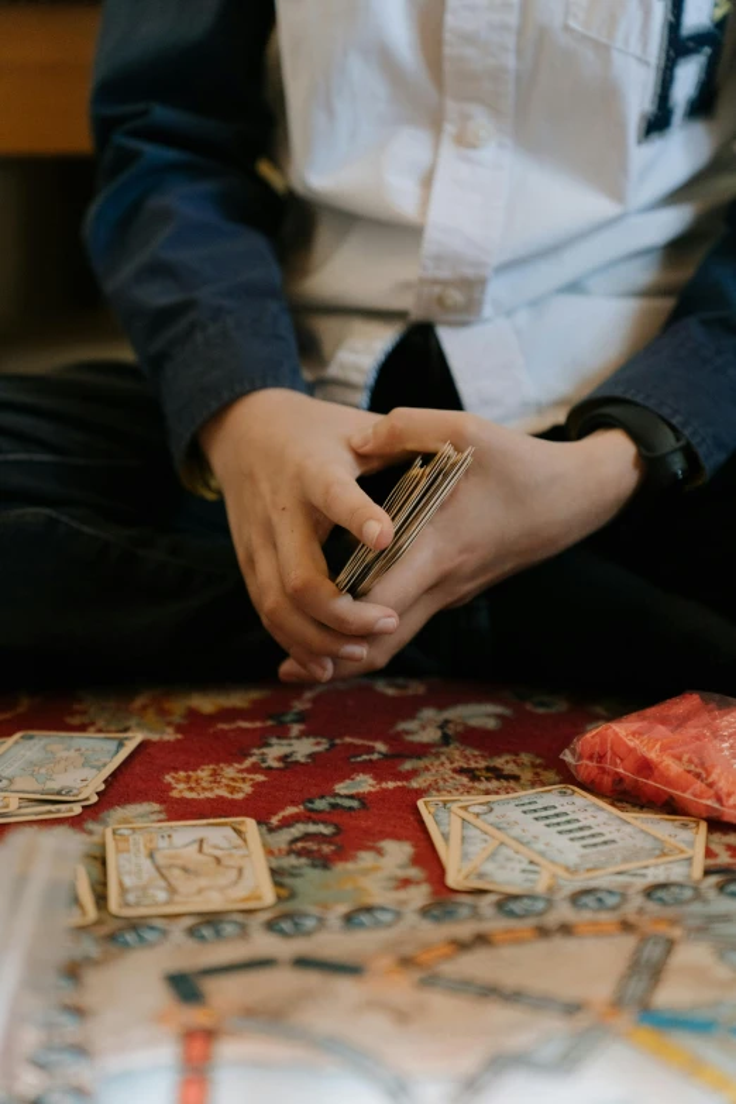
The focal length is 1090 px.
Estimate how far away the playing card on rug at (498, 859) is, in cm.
57.0
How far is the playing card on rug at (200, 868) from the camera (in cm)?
56.2
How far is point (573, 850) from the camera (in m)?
0.60
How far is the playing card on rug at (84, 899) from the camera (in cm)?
51.7
